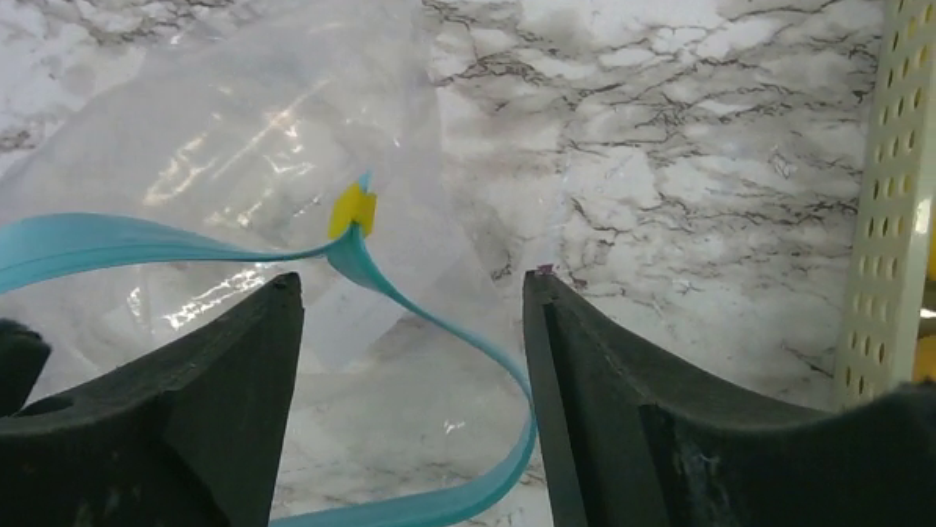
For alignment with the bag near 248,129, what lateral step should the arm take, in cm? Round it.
Left 10 centimeters.

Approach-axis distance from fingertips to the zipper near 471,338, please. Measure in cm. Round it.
7 centimeters.

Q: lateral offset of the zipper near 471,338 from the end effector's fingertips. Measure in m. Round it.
Right 0.02 meters.

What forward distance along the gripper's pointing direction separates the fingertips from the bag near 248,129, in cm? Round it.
18 centimeters.

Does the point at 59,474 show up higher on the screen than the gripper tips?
No.

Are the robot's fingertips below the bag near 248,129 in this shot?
Yes.

